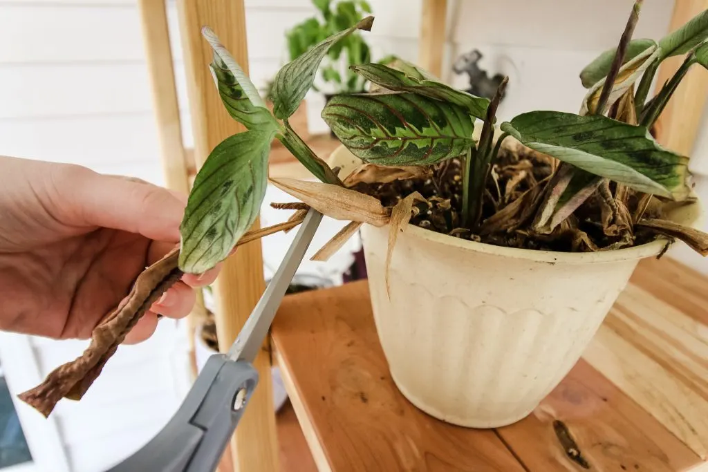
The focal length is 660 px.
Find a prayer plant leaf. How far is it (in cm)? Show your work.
Location: (605, 149)
Edge pixels: (505, 122), (685, 177)
Size in the image = √((685 - 505)² + (177 - 122)²) = 188 px
Actual size ≈ 7.8 cm
Depth = focal length × actual size / size in the image = 660 × 7.8 / 188 = 27.4 cm
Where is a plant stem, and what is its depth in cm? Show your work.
Location: (482, 164)
Edge pixels: (467, 227), (505, 77)
Size in the image = √((505 - 467)² + (227 - 77)²) = 155 px
Actual size ≈ 7.7 cm
Depth = focal length × actual size / size in the image = 660 × 7.7 / 155 = 32.8 cm
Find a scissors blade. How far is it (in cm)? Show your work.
Location: (273, 293)
Edge pixels: (238, 359), (317, 212)
Size in the image = √((317 - 238)² + (359 - 212)²) = 167 px
Actual size ≈ 7.9 cm
Depth = focal length × actual size / size in the image = 660 × 7.9 / 167 = 31.2 cm
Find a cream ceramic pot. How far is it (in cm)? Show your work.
Location: (490, 319)
Edge pixels: (379, 339), (697, 220)
Size in the image = √((697 - 379)² + (339 - 220)²) = 340 px
Actual size ≈ 17.2 cm
Depth = focal length × actual size / size in the image = 660 × 17.2 / 340 = 33.4 cm
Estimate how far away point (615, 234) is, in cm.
32.5
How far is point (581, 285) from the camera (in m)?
0.311
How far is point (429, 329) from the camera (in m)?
0.343
